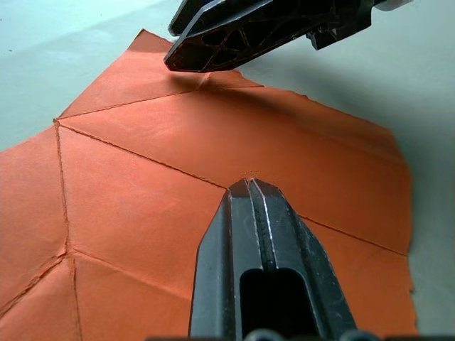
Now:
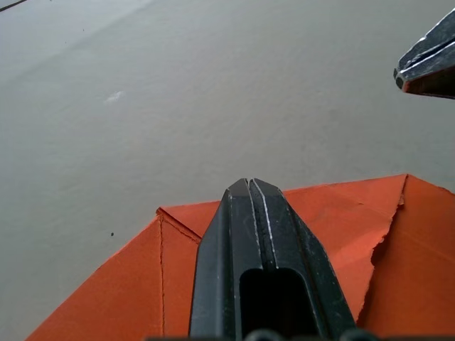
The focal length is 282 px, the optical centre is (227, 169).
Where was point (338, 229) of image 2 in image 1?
[332, 180]
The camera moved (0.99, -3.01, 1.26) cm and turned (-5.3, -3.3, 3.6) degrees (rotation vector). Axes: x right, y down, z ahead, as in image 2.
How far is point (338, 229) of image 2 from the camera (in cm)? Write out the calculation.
Same point in image 1: (332, 180)
Lens distortion: small
Without the rotation = (332, 180) rotated by (5.3, 3.3, -3.6) degrees = (351, 147)
Shift in y = 147 − 229 = -82 px
Pixels from centre = 147 − 169 = -22 px
Depth = (focal length × move down − pixels from centre × move ahead) ÷ shift = (282 × (-3.01) − (-22) × 1.26) ÷ (-82) = (-848.82 − (-27.72)) ÷ (-82) = -821.1 ÷ (-82) = 10.0 cm
